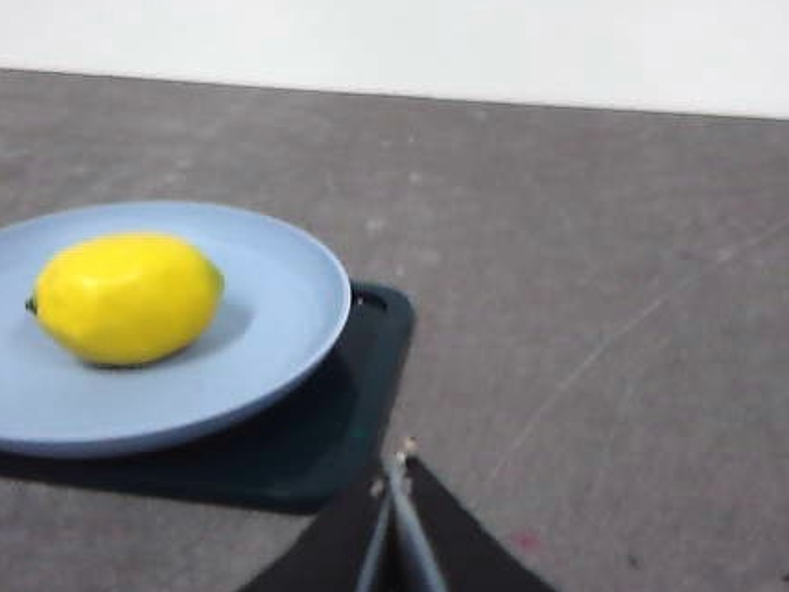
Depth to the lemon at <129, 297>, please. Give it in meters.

0.334 m.

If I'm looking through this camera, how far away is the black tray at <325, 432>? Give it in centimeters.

33.4 cm.

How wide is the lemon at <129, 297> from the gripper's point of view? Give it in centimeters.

7.5 cm.

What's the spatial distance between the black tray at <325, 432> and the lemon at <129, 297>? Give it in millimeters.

95 mm.

